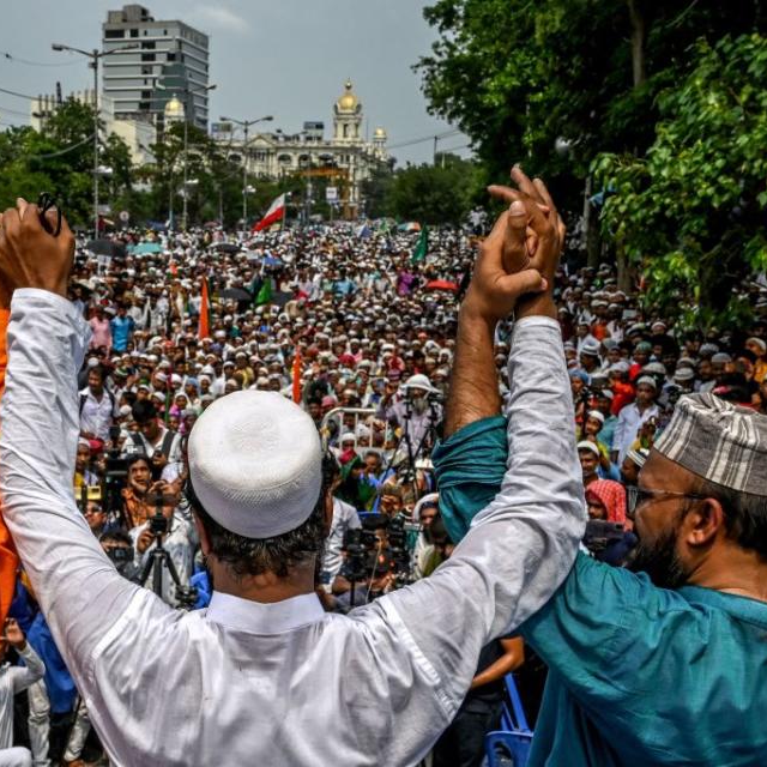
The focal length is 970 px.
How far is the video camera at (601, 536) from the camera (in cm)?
480.9
